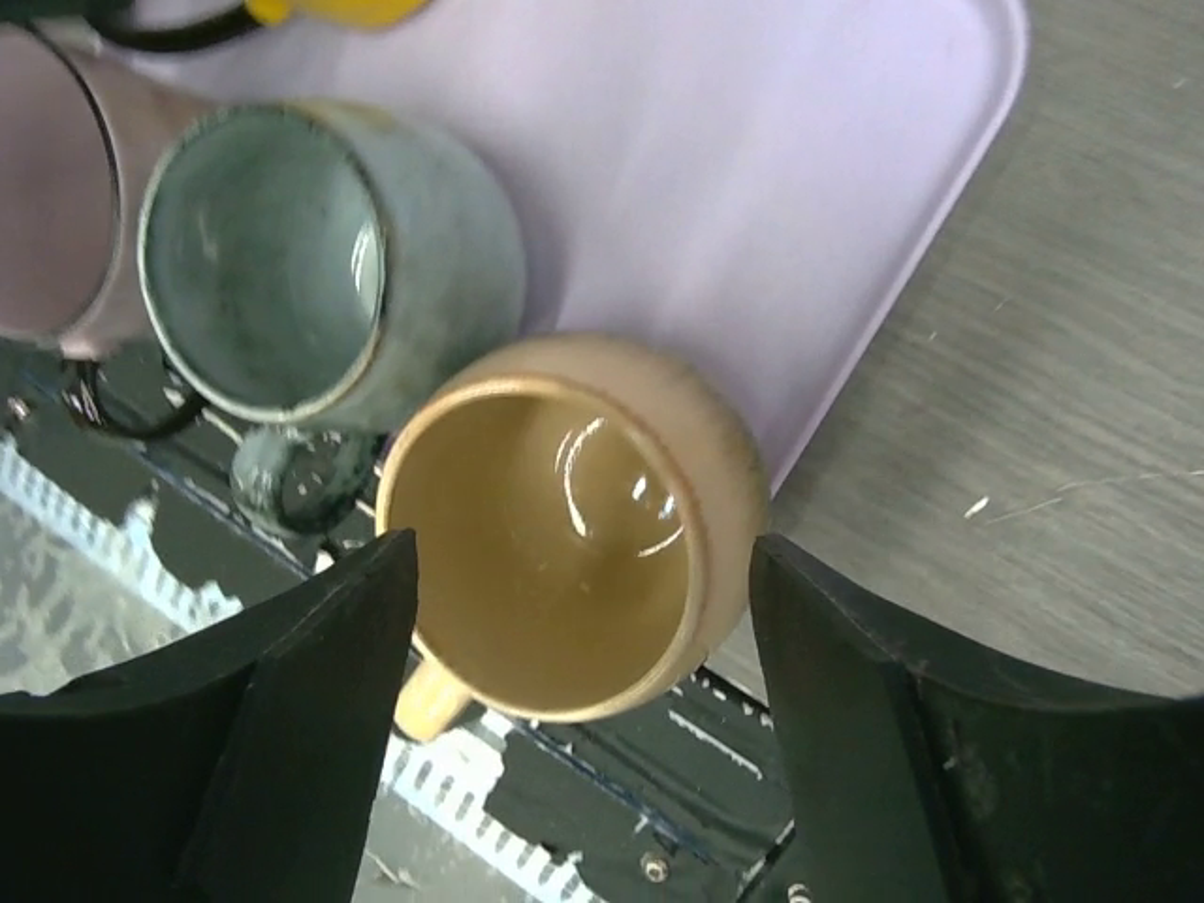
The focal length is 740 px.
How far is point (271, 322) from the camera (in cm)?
24.1
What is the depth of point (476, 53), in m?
0.247
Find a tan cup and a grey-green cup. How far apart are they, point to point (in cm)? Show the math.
Tan cup: pixel (565, 538), depth: about 23.1 cm
Grey-green cup: pixel (300, 256), depth: about 24.9 cm
Difference in the image plane: about 13.0 cm
Depth difference = 24.9 - 23.1 = 1.8 cm
Total distance = sqrt(difference in the image plane^2 + depth difference^2) = sqrt(13.0^2 + 1.8^2) = 13.1 cm
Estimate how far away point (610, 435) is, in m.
0.226
